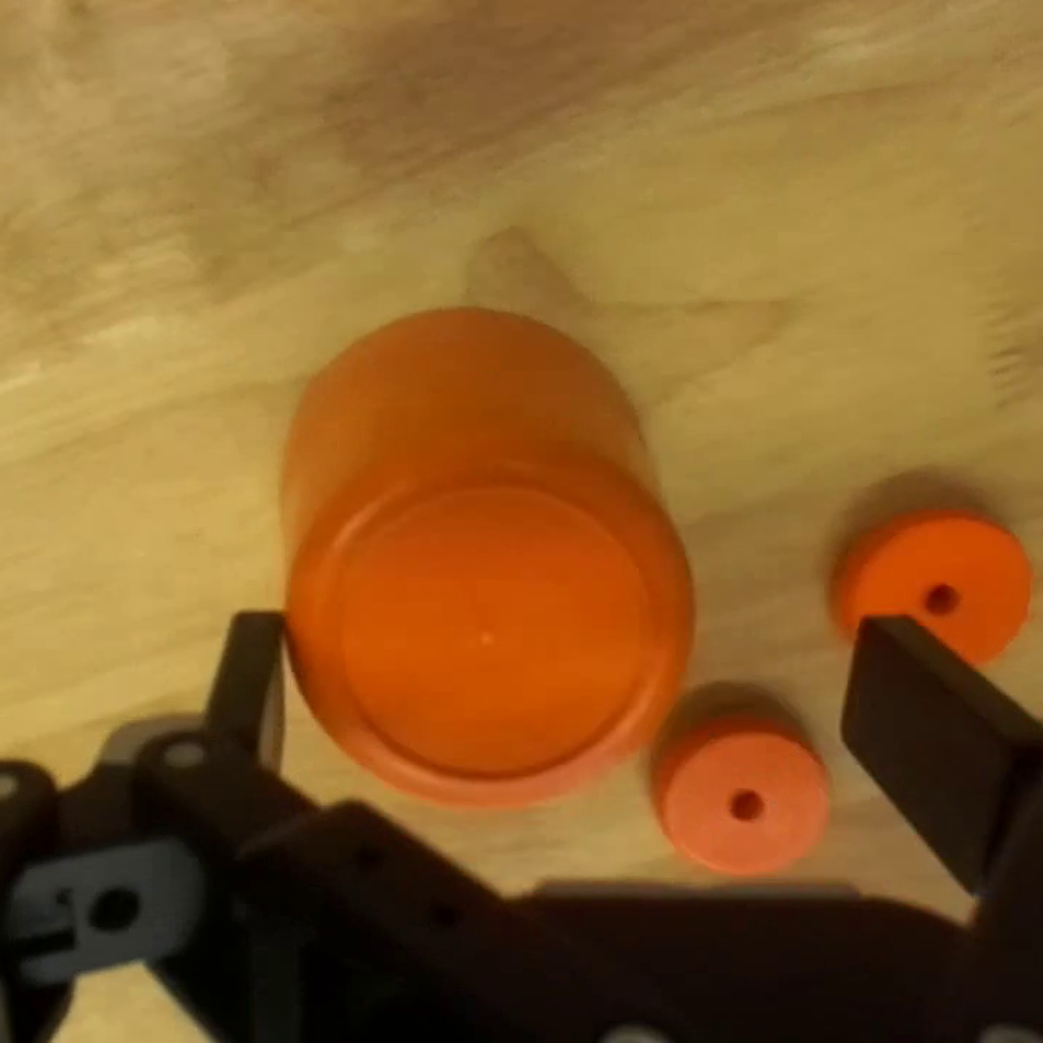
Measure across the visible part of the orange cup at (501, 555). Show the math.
True size ≈ 5.7 cm
Edges: (291, 565), (681, 547)
Apparent size = √((681 - 291)² + (565 - 547)²) = 390 px
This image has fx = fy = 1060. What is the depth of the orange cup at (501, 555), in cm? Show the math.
Distance from the camera = focal length × true size / apparent size = 1060 × 5.7 / 390 = 15.5 cm
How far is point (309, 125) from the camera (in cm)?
20.6
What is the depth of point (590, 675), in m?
0.157
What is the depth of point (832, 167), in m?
0.203
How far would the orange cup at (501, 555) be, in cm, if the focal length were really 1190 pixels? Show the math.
Distance from the camera = focal length × true size / apparent size = 1190 × 5.7 / 390 = 17.4 cm
